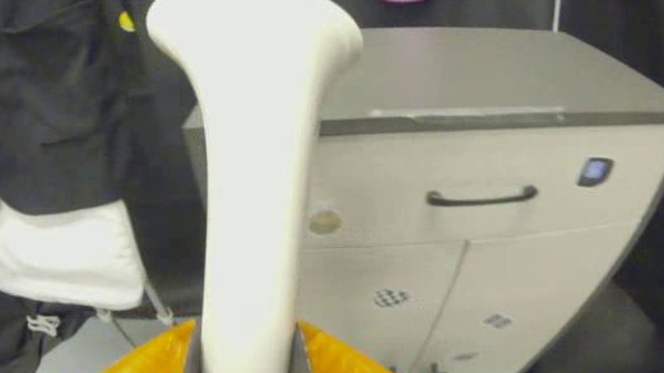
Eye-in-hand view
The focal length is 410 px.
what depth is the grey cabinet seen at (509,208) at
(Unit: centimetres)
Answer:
around 37.9 centimetres
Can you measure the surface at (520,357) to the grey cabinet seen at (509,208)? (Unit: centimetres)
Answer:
around 49.7 centimetres
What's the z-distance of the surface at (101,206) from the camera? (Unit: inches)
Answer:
around 15.3 inches
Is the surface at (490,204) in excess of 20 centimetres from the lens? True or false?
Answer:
true
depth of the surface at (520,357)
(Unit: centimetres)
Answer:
around 66.6 centimetres
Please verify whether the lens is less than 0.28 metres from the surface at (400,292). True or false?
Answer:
false
